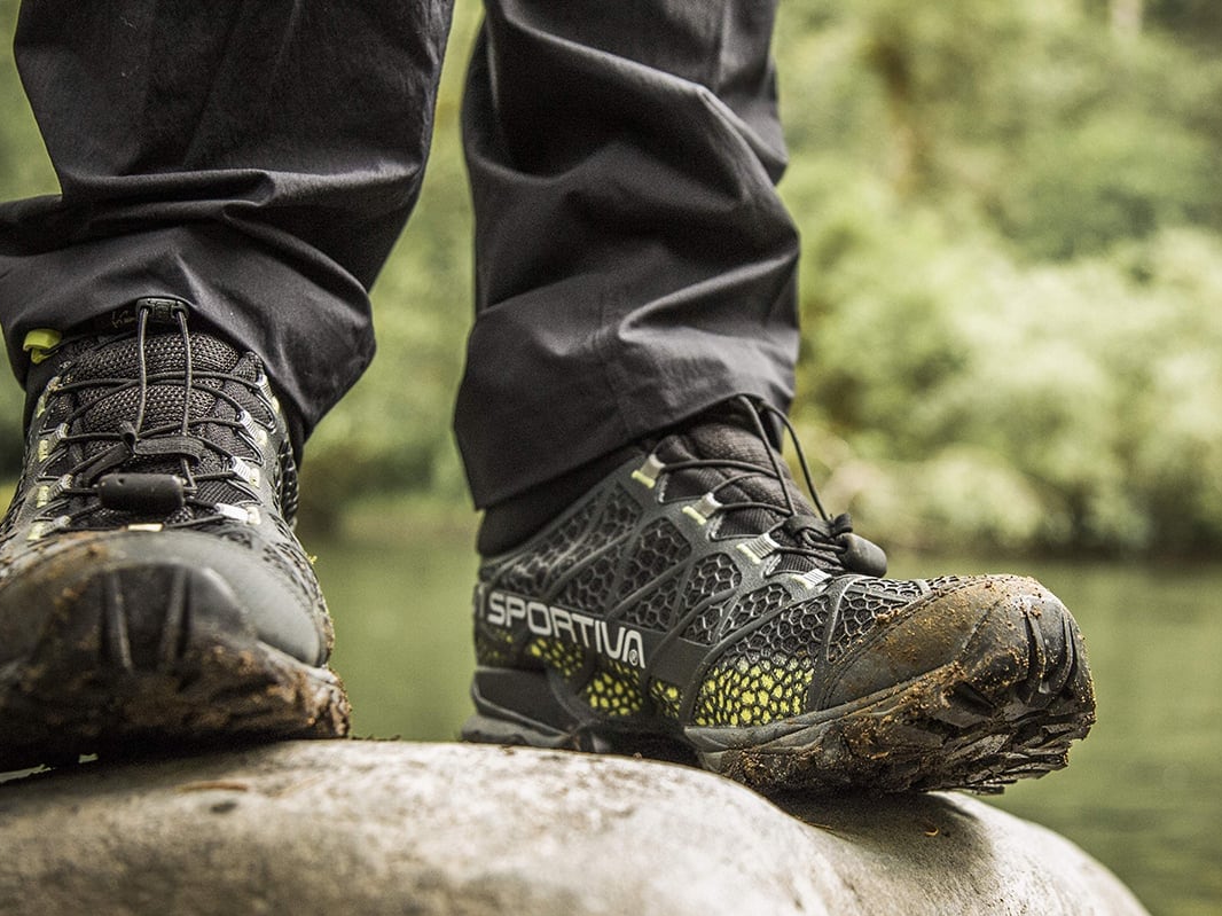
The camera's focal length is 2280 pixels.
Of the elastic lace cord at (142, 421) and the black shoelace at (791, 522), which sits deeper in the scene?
the black shoelace

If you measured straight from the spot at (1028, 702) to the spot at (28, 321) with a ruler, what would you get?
about 16.5 inches

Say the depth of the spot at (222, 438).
about 35.0 inches

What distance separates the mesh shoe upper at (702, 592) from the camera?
about 39.1 inches

